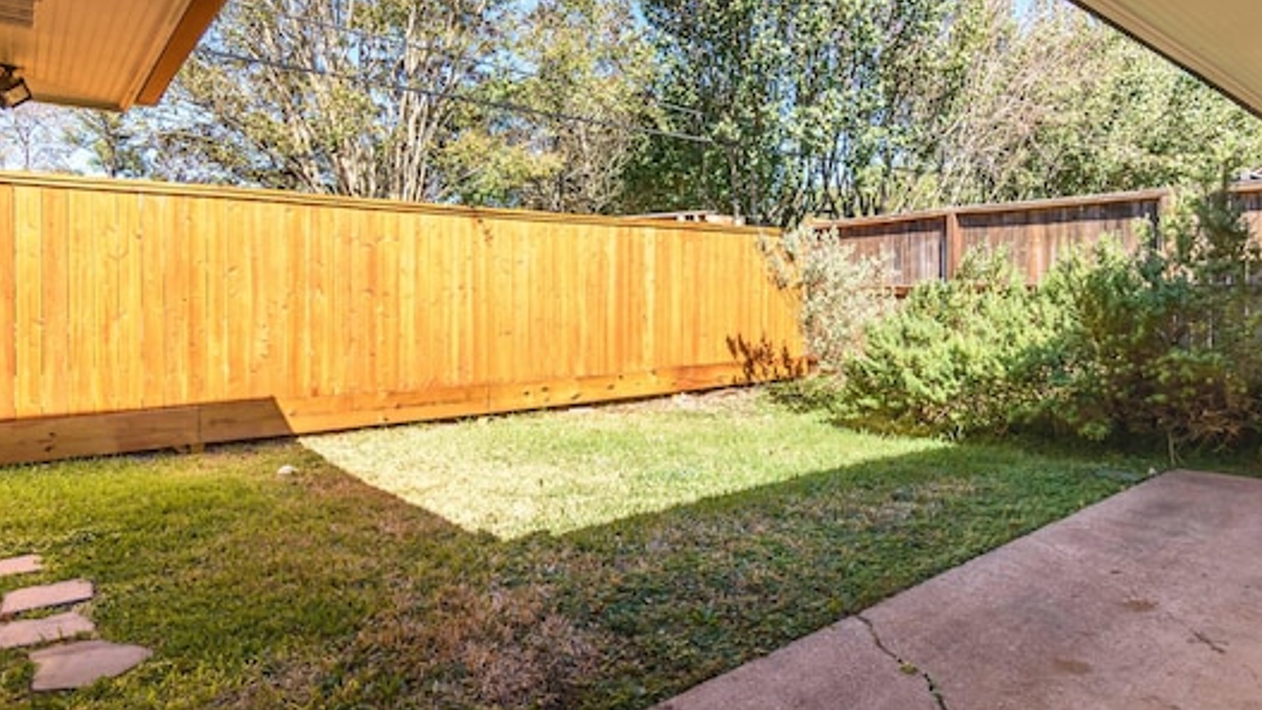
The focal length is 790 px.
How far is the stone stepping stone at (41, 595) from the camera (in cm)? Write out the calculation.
Opposite edges: (0, 605), (93, 587)
Physical size: about 31.5 cm
Size in pixels = sqrt((93 - 0)^2 + (605 - 587)^2) = 95 px
Distance = focal length * physical size / size in pixels = 790 * 31.5 / 95 = 261.9 cm
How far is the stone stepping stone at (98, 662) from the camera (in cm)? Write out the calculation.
Opposite edges: (33, 671), (150, 654)
Physical size: about 31.8 cm
Size in pixels = sqrt((150 - 33)^2 + (671 - 654)^2) = 118 px
Distance = focal length * physical size / size in pixels = 790 * 31.8 / 118 = 212.9 cm
